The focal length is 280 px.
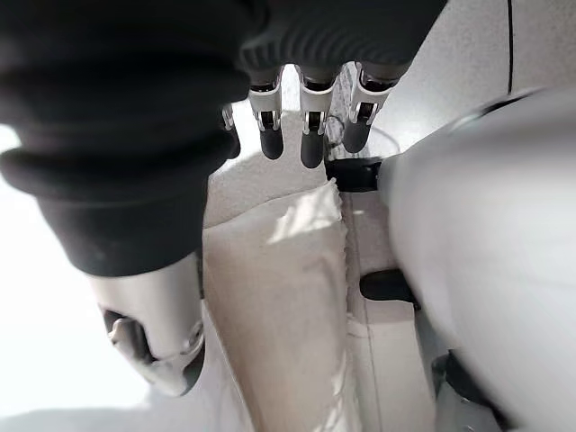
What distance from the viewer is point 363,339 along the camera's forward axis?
2.268ft

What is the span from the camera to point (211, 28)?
0.197 feet

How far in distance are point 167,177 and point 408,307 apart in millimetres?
765

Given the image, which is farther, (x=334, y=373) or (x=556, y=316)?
(x=334, y=373)

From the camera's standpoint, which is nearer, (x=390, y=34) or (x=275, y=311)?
(x=390, y=34)

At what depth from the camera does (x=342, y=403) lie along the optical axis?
19.77 inches

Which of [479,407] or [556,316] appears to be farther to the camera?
[479,407]

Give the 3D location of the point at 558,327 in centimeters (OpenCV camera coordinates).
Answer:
(16.2, 5.6, 16.0)

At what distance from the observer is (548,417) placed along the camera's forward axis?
0.551 ft

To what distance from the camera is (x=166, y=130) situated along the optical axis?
65 millimetres

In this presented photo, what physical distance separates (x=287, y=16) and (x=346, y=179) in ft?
1.846

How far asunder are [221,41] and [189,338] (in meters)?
0.107

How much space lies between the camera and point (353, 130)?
153mm

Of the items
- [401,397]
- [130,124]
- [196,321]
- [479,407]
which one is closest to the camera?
[130,124]

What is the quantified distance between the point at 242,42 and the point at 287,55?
0.020 m

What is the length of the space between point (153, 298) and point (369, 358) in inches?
28.29

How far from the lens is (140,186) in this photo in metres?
0.066

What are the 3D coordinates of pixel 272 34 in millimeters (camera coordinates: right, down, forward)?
(-1, -53, 78)

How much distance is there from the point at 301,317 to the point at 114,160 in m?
0.453

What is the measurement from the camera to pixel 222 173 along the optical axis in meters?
0.510

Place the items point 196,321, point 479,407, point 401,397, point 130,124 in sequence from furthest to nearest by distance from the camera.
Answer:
point 401,397 → point 479,407 → point 196,321 → point 130,124

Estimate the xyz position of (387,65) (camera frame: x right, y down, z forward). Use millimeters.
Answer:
(39, -57, 99)

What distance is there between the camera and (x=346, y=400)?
51.0 cm
